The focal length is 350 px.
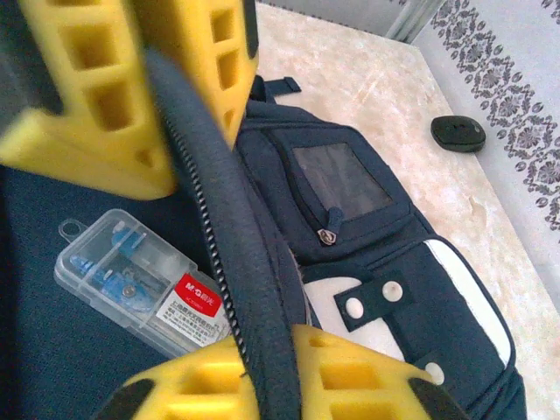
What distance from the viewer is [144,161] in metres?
0.09

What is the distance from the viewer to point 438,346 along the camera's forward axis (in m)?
0.26

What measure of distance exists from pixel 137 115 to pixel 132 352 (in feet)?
0.56

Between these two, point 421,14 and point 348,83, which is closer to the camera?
point 348,83

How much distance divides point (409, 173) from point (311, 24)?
303mm

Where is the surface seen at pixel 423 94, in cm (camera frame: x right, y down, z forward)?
(24.0, -20.0, 57.6)

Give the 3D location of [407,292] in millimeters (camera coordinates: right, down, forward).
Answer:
(104, 64, 280)

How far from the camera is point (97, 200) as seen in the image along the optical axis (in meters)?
0.24

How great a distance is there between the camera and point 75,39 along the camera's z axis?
0.220 ft

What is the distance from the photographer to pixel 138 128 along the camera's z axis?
0.08 meters

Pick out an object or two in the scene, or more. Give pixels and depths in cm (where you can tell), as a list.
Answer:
- clear plastic box (141, 280)
- bag (367, 227): 31.1 cm

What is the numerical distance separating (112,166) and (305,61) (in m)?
0.48

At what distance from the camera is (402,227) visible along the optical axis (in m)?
0.33

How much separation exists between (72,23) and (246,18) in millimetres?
55

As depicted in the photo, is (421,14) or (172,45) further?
(421,14)

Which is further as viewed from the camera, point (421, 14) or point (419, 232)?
point (421, 14)

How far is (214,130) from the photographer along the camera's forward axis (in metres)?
0.07

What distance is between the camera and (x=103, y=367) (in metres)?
0.20
